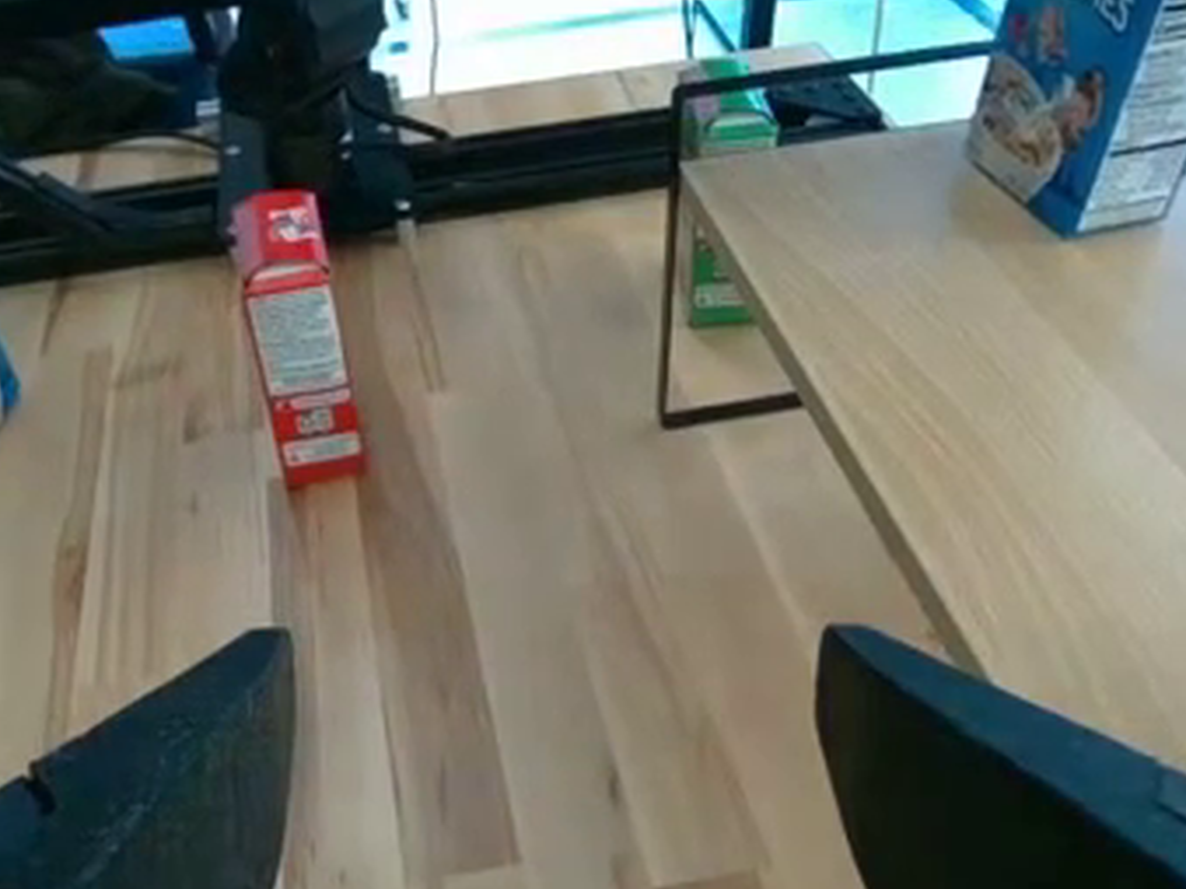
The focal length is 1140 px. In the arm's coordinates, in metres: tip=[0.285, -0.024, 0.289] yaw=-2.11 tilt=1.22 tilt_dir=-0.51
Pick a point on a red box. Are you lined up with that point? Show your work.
Red box: at (281, 253)
Where the gripper would land if lowered straight down: below the picture
Gap right in the picture ≈ -0.102 m
Gap up in the picture ≈ 0.373 m
Picture right, in the arm's axes = (cos(yaw), sin(yaw)) = (cos(-2.11), sin(-2.11)) = (-0.513, -0.858)
Picture up, in the arm's axes = (-sin(yaw), cos(yaw)) = (0.858, -0.513)
Move = gap right × picture right + gap up × picture up = -0.102 × (-0.513, -0.858) + 0.373 × (0.858, -0.513) = (0.372, -0.104) m
Goal = tip + move = (0.285, -0.024) + (0.372, -0.104) = (0.657, -0.128) m
Length of the move = √(0.372² + (-0.104)²) = 0.386 m
Lined up (within 0.02 m)? 0.386 ≥ 0.02, so no
